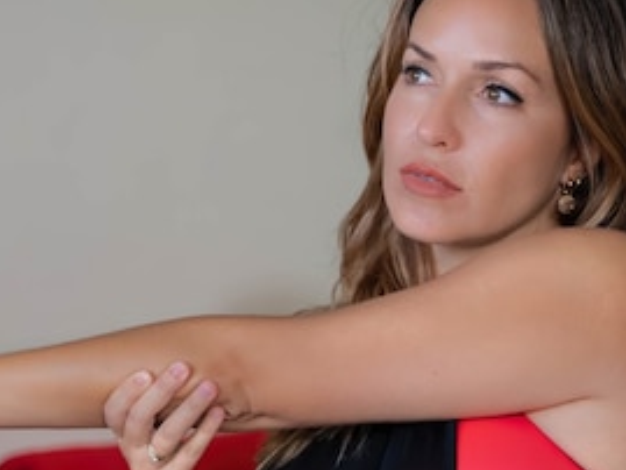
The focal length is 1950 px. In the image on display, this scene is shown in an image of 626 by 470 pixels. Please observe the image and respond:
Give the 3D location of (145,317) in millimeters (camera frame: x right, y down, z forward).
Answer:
(-297, 146, 3455)

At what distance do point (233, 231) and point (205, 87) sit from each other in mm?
268

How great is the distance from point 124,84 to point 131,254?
11.7 inches

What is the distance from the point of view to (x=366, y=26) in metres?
3.72

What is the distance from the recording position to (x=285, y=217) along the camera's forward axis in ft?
11.9

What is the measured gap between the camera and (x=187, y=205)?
3.49 metres

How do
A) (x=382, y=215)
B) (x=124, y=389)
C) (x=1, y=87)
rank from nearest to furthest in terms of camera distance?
1. (x=124, y=389)
2. (x=382, y=215)
3. (x=1, y=87)

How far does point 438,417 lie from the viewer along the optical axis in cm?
143

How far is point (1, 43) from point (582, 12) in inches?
73.6

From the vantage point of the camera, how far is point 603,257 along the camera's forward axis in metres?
1.46

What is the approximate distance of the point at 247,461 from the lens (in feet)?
10.2

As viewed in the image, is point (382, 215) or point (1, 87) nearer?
point (382, 215)

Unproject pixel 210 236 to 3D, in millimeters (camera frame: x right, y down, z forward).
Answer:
(-185, 2, 3527)

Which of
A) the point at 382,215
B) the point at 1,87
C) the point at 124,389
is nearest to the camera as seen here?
the point at 124,389

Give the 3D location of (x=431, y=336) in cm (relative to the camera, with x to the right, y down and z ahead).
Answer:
(9, 7, 143)

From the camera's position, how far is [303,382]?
4.64 feet

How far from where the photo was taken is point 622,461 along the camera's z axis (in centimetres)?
144

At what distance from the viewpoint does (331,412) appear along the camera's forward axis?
1.42 meters

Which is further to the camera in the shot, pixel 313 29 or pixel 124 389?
pixel 313 29

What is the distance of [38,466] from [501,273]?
1.67 metres

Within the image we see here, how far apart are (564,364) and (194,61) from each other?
214 centimetres

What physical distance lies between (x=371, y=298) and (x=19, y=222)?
1.75 metres

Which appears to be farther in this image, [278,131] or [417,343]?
[278,131]
